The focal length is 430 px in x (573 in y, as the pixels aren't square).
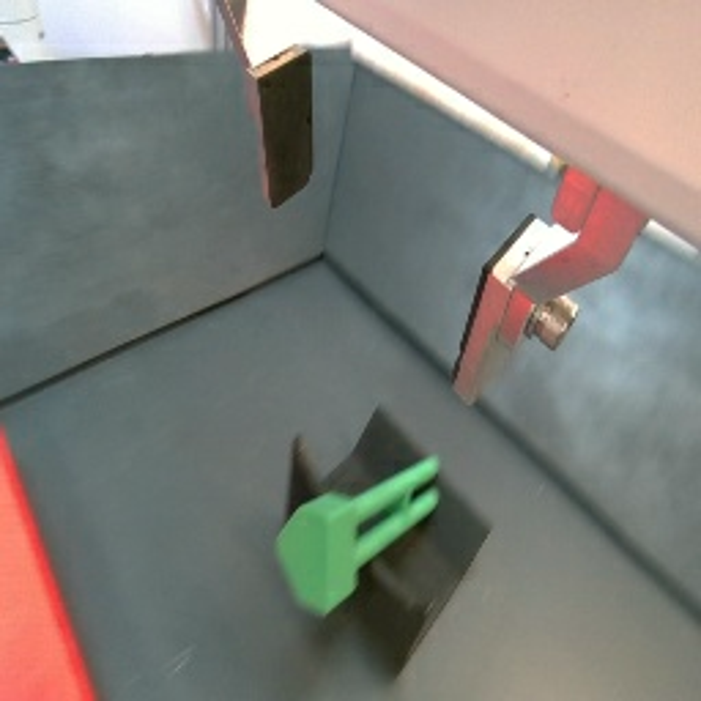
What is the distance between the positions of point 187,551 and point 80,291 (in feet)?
0.71

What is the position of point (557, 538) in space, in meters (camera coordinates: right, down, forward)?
(0.191, 0.123, 0.378)

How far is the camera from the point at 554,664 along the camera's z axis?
0.31 m

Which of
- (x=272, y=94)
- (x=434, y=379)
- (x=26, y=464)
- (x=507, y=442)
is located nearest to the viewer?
(x=272, y=94)

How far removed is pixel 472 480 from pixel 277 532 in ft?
0.60

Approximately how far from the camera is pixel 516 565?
0.35m

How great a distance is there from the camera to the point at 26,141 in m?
0.38

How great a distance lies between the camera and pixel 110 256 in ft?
1.35

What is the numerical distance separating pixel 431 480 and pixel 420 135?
1.141 feet

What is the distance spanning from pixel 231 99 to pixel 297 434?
30.7 cm

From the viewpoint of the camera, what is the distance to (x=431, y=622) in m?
0.31

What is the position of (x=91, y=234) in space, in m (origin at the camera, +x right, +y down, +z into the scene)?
(-0.238, -0.085, 0.403)

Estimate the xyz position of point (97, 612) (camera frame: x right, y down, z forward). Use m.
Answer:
(-0.163, 0.129, 0.282)

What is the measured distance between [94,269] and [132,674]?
0.27 meters

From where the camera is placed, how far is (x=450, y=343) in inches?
18.76

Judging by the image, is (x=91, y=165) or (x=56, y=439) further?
(x=91, y=165)

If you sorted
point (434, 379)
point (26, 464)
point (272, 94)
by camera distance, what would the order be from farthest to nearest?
point (434, 379) > point (26, 464) > point (272, 94)

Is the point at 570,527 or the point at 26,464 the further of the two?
the point at 570,527

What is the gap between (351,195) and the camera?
0.57m

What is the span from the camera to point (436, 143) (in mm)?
534

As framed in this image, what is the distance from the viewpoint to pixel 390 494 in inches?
11.09

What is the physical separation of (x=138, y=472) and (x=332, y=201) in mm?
360

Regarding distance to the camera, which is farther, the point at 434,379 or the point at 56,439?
the point at 434,379
